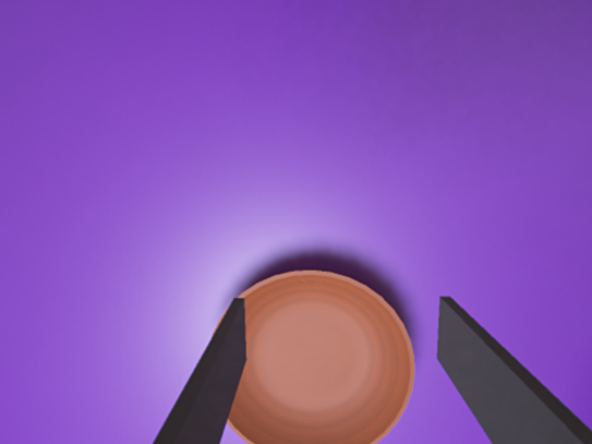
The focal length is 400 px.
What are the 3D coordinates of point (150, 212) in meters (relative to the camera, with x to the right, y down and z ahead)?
(-0.105, -0.007, 0.296)

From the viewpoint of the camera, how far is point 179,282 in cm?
30.3

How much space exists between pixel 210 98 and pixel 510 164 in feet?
0.701

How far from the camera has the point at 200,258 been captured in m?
0.299

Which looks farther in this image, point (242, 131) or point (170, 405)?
point (170, 405)

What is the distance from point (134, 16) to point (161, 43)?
24mm

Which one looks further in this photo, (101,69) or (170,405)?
(170,405)

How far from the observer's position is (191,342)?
12.18 inches

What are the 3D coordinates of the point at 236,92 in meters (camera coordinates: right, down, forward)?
(-0.041, -0.090, 0.280)

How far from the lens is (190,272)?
0.301 meters

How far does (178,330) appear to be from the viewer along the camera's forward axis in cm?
30.9

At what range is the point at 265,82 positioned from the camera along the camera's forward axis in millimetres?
278

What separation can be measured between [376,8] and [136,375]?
0.320 meters

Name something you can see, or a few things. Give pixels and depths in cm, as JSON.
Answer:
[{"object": "bowl", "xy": [319, 368], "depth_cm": 30.1}]

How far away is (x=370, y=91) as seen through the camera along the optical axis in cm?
27.4

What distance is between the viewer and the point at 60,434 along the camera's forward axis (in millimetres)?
328

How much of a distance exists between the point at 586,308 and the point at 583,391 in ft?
0.217
